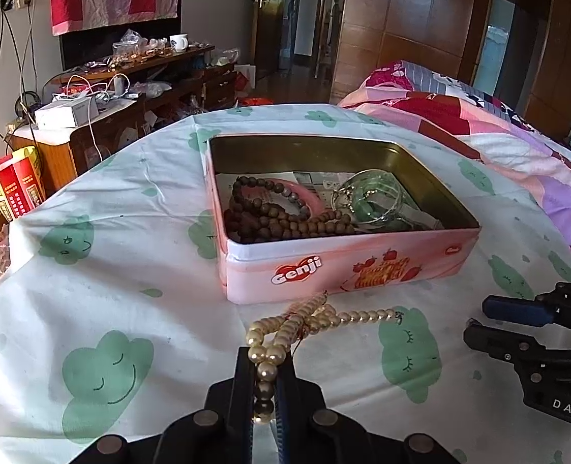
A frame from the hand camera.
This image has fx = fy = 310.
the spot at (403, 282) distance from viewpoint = 0.21 m
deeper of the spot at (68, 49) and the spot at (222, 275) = the spot at (68, 49)
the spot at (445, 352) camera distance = 0.17 m
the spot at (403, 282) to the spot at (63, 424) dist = 0.23 m
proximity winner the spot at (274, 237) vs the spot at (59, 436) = the spot at (59, 436)
